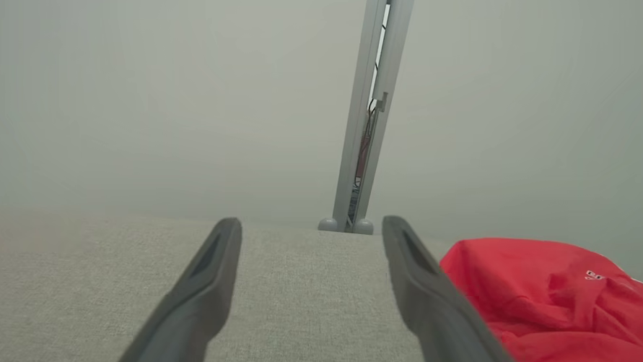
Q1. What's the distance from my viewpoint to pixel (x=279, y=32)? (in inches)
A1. I'd estimate 23.0 in.

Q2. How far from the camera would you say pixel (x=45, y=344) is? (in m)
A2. That's 0.224 m.

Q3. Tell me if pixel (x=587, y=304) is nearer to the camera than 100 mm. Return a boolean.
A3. false

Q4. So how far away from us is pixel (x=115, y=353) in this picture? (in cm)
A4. About 22.4 cm from the camera.

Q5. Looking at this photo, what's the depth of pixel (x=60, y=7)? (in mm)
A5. Roughly 562 mm.

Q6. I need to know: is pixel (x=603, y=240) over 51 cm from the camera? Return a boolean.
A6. true

